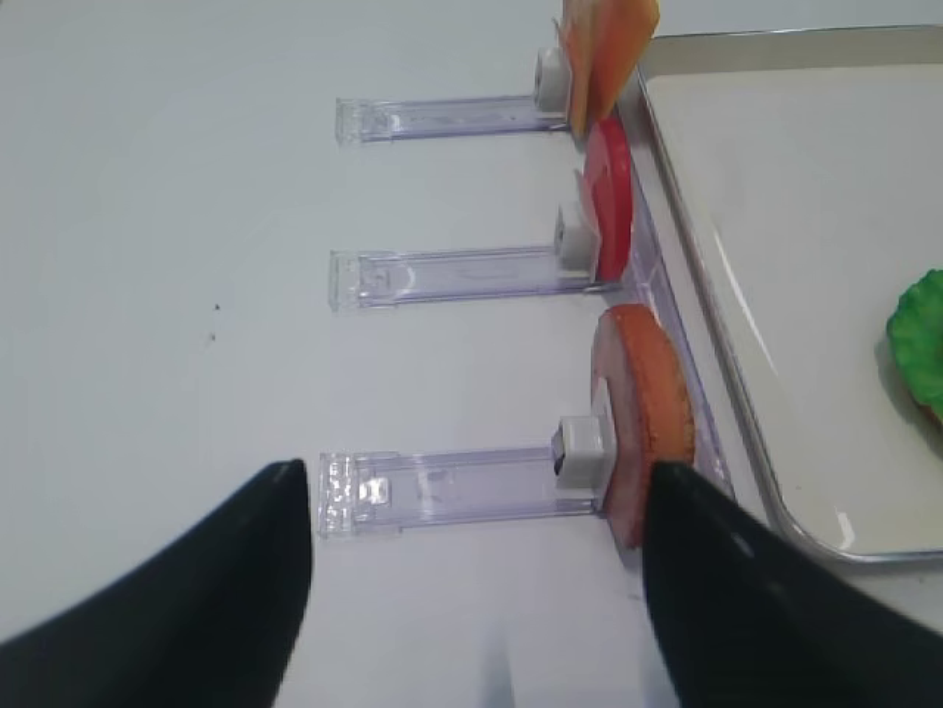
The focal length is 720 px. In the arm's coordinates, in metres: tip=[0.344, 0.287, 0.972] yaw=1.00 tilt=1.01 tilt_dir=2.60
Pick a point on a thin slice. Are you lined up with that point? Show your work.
Thin slice: at (634, 353)
Spot straight below the gripper: (496, 697)
Error right in the image ≈ 0.055 m
Error up in the image ≈ 0.096 m
Image right, in the arm's axes = (cos(yaw), sin(yaw)) = (cos(1.00), sin(1.00)) = (0.540, 0.841)
Image up, in the arm's axes = (-sin(yaw), cos(yaw)) = (-0.841, 0.540)
Move = error right · image right + error up · image up = 0.055 · (0.540, 0.841) + 0.096 · (-0.841, 0.540) = (-0.051, 0.098) m
New position = tip + move = (0.344, 0.287) + (-0.051, 0.098) = (0.293, 0.385) m
Length of the move = √((-0.051)² + 0.098²) = 0.110 m
Lined up (within 0.02 m)? 0.110 ≥ 0.02, so no
